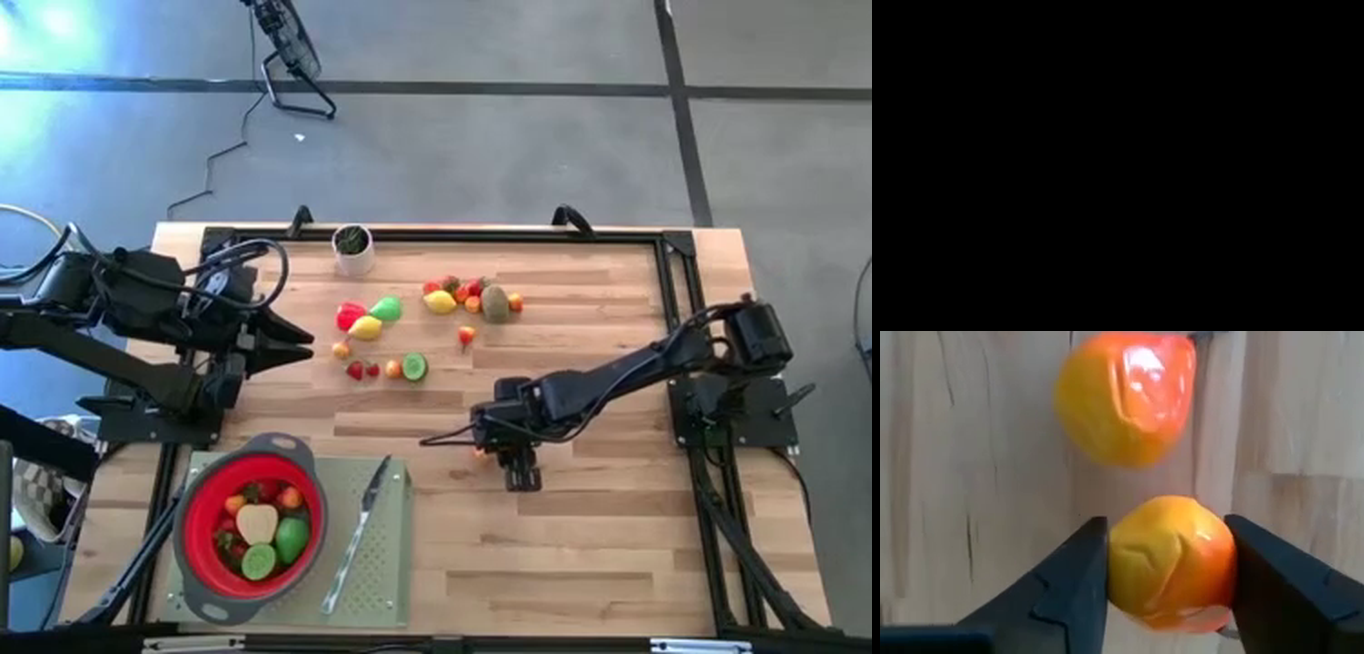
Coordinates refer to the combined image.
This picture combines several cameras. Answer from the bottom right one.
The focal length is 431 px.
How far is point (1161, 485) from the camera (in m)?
0.117
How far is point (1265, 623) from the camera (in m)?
0.079
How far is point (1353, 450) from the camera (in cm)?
11.6
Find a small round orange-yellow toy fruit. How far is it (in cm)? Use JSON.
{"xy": [1172, 563], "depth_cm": 8.9}
